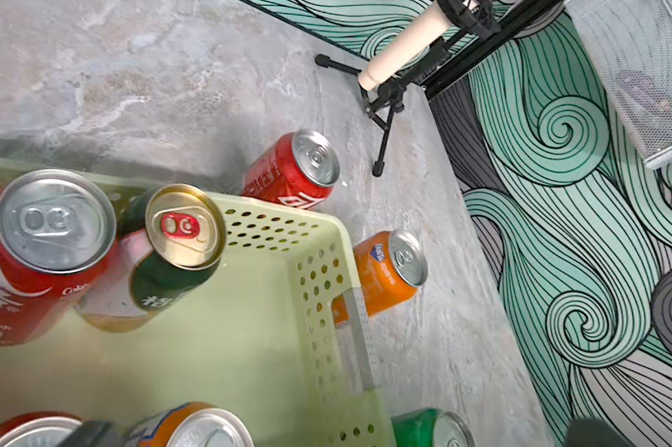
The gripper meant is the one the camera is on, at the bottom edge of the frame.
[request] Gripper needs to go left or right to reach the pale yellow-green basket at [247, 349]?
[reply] Relative to my fingers, the pale yellow-green basket at [247, 349] is on my left.
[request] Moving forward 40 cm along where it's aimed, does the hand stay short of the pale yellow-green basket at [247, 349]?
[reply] Nope.
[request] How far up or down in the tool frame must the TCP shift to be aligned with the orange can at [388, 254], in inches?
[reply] In gripper coordinates, the vertical correction needed to align with the orange can at [388, 254] is 6.1 in down.
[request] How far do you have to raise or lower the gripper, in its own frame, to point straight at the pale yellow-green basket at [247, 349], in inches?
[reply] For the arm to point straight at the pale yellow-green basket at [247, 349], its up/down shift in the gripper's own frame is 8.5 in down.
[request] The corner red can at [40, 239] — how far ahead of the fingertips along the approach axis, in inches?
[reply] Along the gripper's pointing direction, the corner red can at [40, 239] lies ahead of the fingertips by 5.0 in.
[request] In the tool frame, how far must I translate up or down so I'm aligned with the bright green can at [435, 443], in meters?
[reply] For the arm to point straight at the bright green can at [435, 443], its up/down shift in the tool frame is 0.235 m down.
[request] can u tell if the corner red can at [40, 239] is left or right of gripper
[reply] Horizontally, the corner red can at [40, 239] is offset from the gripper to the left.
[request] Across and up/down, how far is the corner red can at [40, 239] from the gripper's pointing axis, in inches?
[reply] The alignment correction needed for the corner red can at [40, 239] in the gripper frame is 5.8 in left and 1.5 in down.
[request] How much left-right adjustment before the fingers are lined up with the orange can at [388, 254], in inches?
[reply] Centering the tool tip on the orange can at [388, 254] calls for a sideways translation of 1.7 in right.
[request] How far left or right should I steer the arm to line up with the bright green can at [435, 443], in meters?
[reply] The side offset from the fingertips to the bright green can at [435, 443] works out to 0.071 m right.
